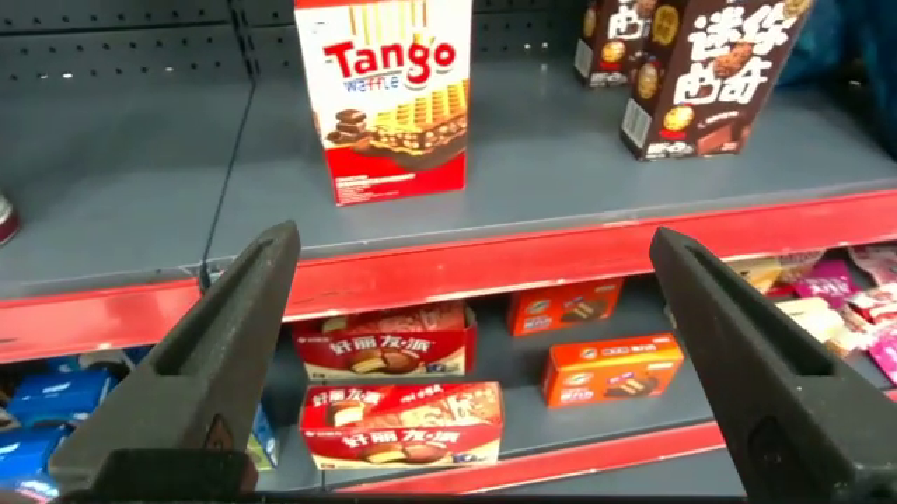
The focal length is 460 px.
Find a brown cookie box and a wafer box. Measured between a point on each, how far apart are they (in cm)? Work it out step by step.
Brown cookie box: pixel (721, 41), depth ≈ 30.5 cm
Wafer box: pixel (384, 48), depth ≈ 25.9 cm
Offset across the image ≈ 22.1 cm
Depth offset = 30.5 − 25.9 = 4.6 cm
Distance = √(offset across the image² + depth offset²) = √(22.1² + 4.6²) = 22.6 cm
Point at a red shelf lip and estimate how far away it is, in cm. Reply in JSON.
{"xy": [655, 447], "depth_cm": 61.4}
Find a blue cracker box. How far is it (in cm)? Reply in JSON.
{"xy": [58, 399], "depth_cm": 49.9}
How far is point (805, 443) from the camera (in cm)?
6.9
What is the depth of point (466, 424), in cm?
50.0
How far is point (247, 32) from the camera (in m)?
0.446
